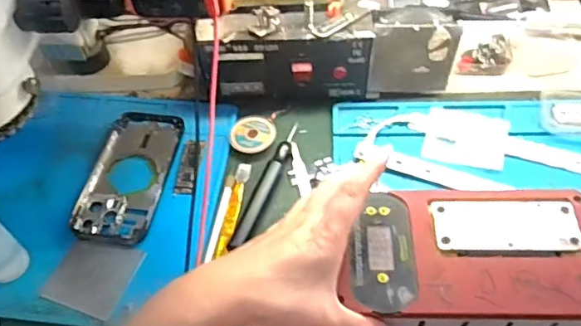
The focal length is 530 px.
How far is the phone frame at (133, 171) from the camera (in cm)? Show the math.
Edge pixels: (149, 113), (103, 241)
True span ≈ 12.9 cm
Span in pixels = sqrt((149 - 103)^2 + (241 - 113)^2) = 136 px
Distance from the camera = focal length * true span / span in pixels = 530 * 12.9 / 136 = 50.3 cm
